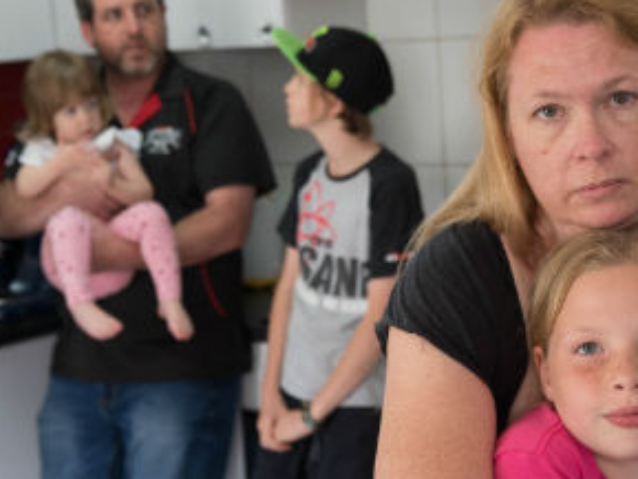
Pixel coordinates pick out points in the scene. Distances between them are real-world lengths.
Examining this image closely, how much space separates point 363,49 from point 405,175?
0.27 meters

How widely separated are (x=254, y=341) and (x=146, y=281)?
1.20ft

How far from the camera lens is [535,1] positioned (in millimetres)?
1295

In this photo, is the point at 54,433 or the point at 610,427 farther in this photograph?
the point at 54,433

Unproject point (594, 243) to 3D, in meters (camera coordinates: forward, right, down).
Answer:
(1.27, 0.25, 0.00)

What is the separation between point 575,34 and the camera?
1272mm

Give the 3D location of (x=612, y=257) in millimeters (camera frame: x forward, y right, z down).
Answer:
(1268, 266, 16)

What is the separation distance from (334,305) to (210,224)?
0.42m

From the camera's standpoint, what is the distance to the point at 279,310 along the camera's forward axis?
2.90 metres

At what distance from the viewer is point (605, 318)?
49.8 inches

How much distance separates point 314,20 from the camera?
11.4 feet

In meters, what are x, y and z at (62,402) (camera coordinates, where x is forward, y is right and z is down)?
(3.09, -0.56, 0.36)

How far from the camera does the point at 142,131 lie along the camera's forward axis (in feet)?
10.1

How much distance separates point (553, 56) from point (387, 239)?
4.30ft

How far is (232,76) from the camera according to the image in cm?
390

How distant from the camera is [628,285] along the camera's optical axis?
1.27 meters

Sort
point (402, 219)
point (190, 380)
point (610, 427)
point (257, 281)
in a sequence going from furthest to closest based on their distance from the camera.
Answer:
point (257, 281), point (190, 380), point (402, 219), point (610, 427)

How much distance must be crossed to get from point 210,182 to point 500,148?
5.67ft

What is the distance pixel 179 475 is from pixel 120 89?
33.7 inches

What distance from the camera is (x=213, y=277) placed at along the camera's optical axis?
3.11 m

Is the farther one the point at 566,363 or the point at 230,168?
the point at 230,168

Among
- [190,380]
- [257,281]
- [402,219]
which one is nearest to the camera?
[402,219]
